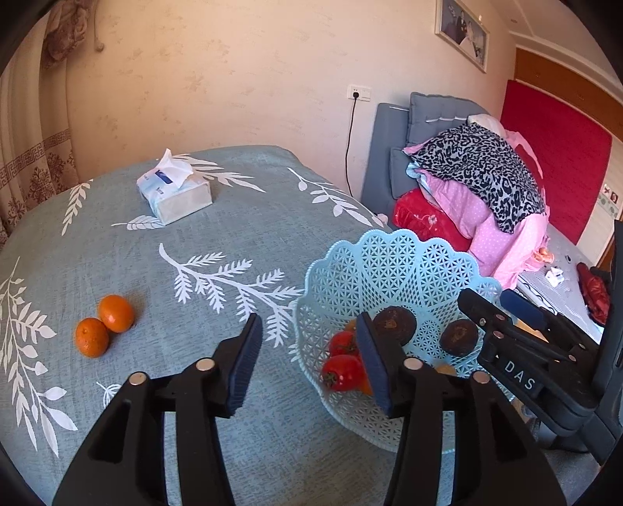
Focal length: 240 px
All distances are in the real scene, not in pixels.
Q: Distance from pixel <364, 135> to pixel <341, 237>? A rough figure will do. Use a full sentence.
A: The straight-line distance between pixel <341, 237> and pixel <364, 135> is 133 cm.
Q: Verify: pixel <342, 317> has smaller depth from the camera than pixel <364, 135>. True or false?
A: true
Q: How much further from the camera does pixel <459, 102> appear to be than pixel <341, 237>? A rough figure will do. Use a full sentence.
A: The extra depth of pixel <459, 102> over pixel <341, 237> is 96 cm.
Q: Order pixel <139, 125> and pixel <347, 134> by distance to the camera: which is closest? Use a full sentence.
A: Checking pixel <139, 125> against pixel <347, 134>, the one with less depth is pixel <139, 125>.
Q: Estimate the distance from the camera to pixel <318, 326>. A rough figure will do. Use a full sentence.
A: Pixel <318, 326> sits 19 cm from the camera.
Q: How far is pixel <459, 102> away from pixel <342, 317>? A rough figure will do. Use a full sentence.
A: The actual distance between pixel <459, 102> and pixel <342, 317> is close to 198 cm.
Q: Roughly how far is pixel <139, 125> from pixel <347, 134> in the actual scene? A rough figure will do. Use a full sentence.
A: The Euclidean distance from pixel <139, 125> to pixel <347, 134> measures 114 cm.
